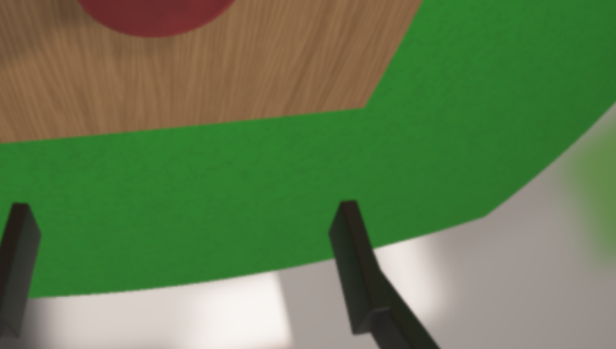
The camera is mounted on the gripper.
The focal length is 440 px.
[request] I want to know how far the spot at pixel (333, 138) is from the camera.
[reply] 2.35 m
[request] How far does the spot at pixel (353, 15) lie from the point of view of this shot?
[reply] 0.34 m
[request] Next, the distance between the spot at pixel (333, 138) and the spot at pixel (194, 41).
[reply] 2.06 m
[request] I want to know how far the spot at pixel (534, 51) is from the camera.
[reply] 2.25 m
